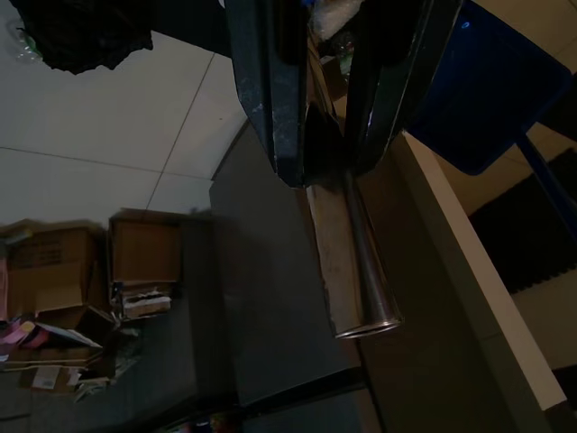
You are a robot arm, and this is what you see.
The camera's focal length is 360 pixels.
Say the depth of the surface at (176, 106). Give it in inches. It's roughly 38.0 inches from the lens.
For the surface at (415, 161) and the surface at (275, 383), how much farther from the camera is the first? Give it in inches. Approximately 9.9 inches.
Are the camera and the surface at (431, 221) separated by more than 17 inches? Write 1 for yes and 0 for no. 1
camera to the surface at (115, 292) distance pls
Give it in inches. It's about 49.6 inches away.
Distance between the surface at (125, 311) and the surface at (275, 383) please
Give it in inches. Best guess: 26.8 inches.
Give the 3D distance separating the surface at (431, 221) and the surface at (176, 106). Give it in inches. I get 31.1 inches.
please estimate depth for the surface at (125, 311)
Give it in inches. About 49.6 inches from the camera.
